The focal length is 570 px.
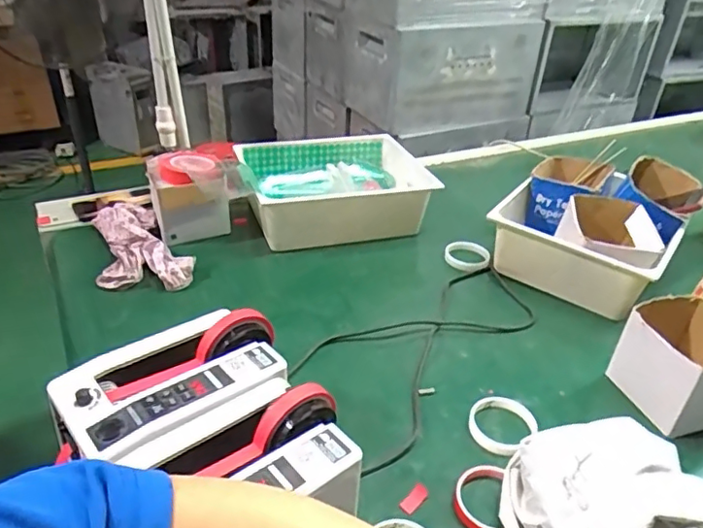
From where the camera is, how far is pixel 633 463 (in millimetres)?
583

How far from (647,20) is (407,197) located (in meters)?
1.49

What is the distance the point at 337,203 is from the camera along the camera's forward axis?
106.4 centimetres

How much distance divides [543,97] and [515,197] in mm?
1099

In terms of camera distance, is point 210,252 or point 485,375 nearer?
point 485,375

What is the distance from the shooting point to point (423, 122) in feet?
5.85

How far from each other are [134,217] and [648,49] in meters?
1.94

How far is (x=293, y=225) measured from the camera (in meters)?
1.07

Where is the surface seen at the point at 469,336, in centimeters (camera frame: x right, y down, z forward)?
(18.7, 11.5, 90.4)

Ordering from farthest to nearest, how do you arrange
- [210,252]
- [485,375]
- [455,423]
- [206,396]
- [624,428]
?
[210,252]
[485,375]
[455,423]
[624,428]
[206,396]

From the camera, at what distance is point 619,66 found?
206.5 centimetres

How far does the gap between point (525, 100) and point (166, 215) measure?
1.37 meters

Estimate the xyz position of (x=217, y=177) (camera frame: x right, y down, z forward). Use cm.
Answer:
(-24.0, -15.6, 102.1)

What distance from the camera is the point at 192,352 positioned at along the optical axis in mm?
651

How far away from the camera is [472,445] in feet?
2.35

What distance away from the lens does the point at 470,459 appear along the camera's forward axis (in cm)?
69.2

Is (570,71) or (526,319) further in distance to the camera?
(570,71)

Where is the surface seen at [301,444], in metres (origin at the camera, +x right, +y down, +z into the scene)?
(-0.046, 0.166, 0.525)

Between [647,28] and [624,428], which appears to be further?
[647,28]

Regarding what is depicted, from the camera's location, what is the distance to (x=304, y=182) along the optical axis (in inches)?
47.23

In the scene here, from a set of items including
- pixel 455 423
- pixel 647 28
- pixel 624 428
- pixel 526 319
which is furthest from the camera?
pixel 647 28

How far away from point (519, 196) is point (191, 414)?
2.550ft

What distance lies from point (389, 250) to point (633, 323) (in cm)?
48.0
